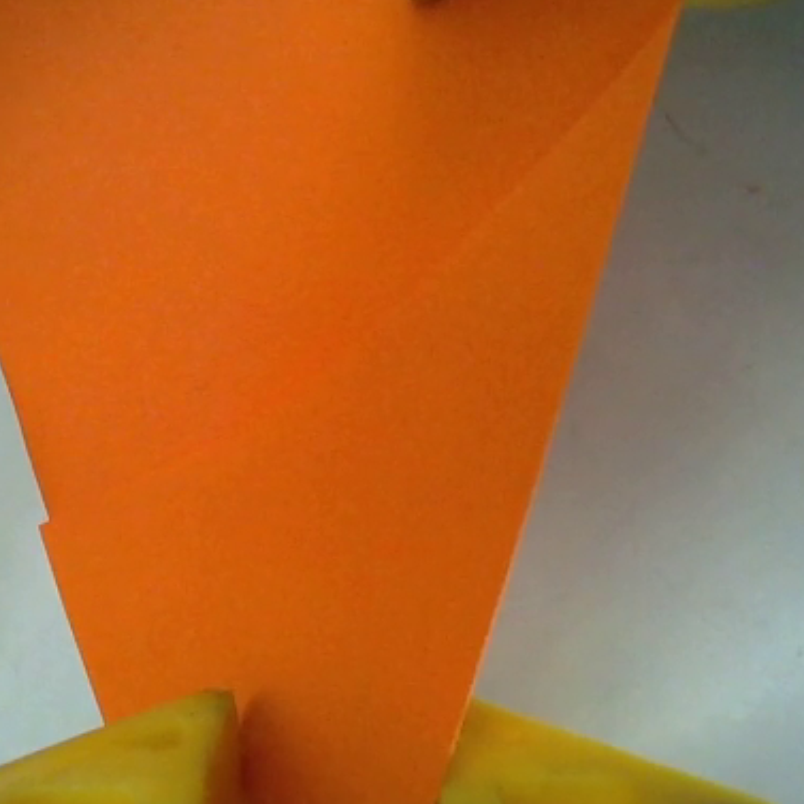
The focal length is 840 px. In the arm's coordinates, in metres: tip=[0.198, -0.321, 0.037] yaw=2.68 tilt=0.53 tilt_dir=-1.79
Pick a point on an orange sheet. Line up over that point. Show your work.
Orange sheet: pixel (284, 210)
Going straight down, the gripper lands at: (320, 733)
Error right in the image ≈ -0.005 m
Error up in the image ≈ 0.064 m
Image right, in the arm's axes = (cos(yaw), sin(yaw)) = (cos(2.68), sin(2.68)) = (-0.895, 0.445)
Image up, in the arm's axes = (-sin(yaw), cos(yaw)) = (-0.445, -0.895)
Move = error right × image right + error up × image up = -0.005 × (-0.895, 0.445) + 0.064 × (-0.445, -0.895) = (-0.024, -0.060) m
Target = tip + move = (0.198, -0.321) + (-0.024, -0.060) = (0.174, -0.381) m
Length of the move = √((-0.024)² + (-0.060)²) = 0.065 m
Already lined up (within 0.02 m)? 0.065 ≥ 0.02, so no
